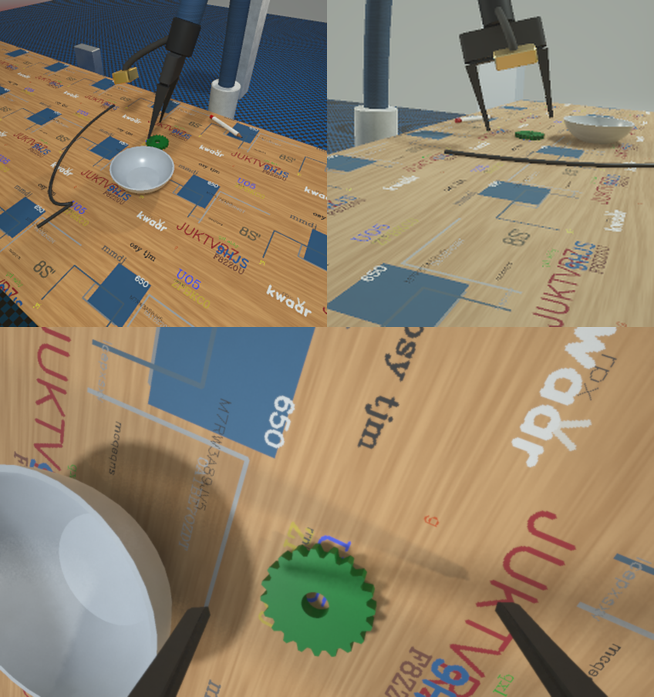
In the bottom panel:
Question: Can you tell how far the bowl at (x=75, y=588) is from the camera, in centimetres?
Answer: Somewhere near 18.5 cm.

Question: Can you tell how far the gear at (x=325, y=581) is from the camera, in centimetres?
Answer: Somewhere near 13.8 cm.

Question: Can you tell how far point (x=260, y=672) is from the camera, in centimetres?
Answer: Somewhere near 17.1 cm.

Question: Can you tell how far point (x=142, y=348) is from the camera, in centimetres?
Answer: Somewhere near 14.1 cm.

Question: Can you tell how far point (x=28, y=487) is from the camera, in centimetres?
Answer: Somewhere near 15.2 cm.

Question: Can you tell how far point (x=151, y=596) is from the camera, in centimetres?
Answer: Somewhere near 12.8 cm.

